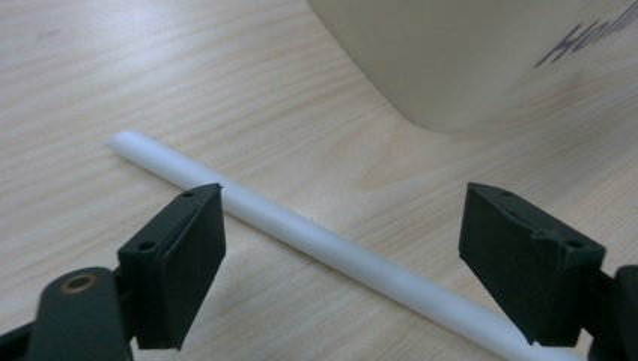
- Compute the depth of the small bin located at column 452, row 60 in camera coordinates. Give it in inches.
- approx. 5.1 inches
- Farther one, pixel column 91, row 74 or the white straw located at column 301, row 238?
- pixel column 91, row 74
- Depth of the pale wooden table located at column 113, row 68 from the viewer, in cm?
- approx. 16.2 centimetres
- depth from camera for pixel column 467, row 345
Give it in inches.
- approx. 4.7 inches
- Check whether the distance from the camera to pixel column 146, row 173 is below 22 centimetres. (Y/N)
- Y
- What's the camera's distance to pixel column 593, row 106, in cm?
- approx. 18.7 centimetres
